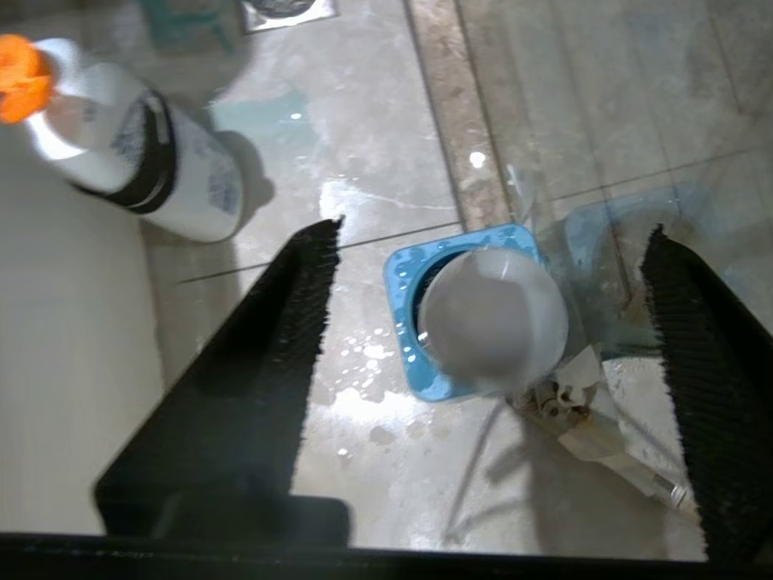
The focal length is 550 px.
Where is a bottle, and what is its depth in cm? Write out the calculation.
Pixel: (129, 149)
Opposite edges: (75, 185), (146, 86)
Span in the image = sqrt((146 - 75)^2 + (185 - 86)^2) = 122 px
True span: about 8.0 cm
Depth = focal length * true span / span in the image = 550 * 8.0 / 122 = 36.1 cm
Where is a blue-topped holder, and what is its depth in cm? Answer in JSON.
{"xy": [414, 264], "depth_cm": 35.4}
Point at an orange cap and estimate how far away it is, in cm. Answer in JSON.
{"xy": [14, 72], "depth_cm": 27.4}
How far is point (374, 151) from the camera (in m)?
0.55
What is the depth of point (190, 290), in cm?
52.8
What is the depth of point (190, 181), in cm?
42.2
